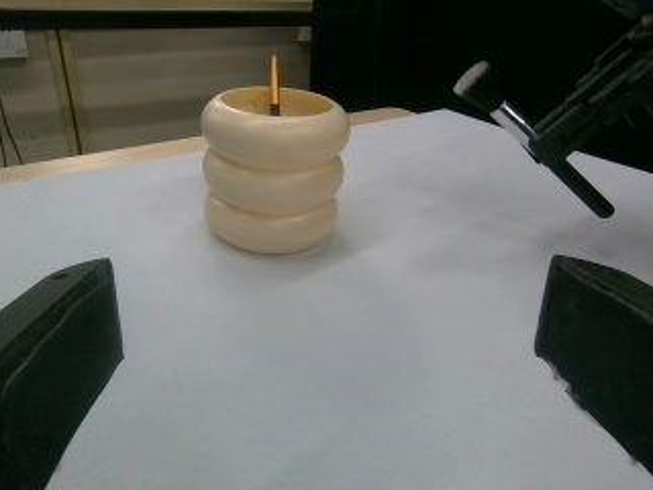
the cream ribbed holder - width	95mm.
